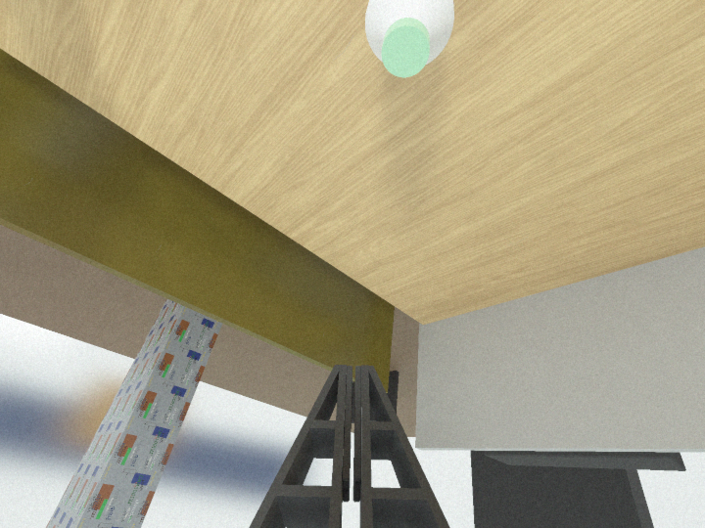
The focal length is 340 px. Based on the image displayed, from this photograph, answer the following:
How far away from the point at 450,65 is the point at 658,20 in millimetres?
176

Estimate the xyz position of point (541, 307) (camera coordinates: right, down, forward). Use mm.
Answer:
(352, 81, 636)

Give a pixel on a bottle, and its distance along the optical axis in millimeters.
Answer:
(408, 32), 206 millimeters

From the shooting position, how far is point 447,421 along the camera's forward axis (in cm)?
65.9

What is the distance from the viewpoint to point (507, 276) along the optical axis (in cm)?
62.7

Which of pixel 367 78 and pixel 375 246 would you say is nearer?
pixel 367 78

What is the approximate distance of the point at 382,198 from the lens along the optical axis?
518 millimetres

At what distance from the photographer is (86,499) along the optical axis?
1.225m

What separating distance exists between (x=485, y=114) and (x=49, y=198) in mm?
598

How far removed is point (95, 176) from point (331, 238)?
15.22 inches

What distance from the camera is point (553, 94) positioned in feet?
1.194

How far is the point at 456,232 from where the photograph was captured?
1.816ft

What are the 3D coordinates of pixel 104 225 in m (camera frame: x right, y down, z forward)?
(-0.382, -0.059, 0.528)

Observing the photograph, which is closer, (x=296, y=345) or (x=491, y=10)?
(x=491, y=10)

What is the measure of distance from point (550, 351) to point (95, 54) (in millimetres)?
774

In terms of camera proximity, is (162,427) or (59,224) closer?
(59,224)

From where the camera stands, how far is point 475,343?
2.296 feet

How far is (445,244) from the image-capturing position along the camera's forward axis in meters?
0.582
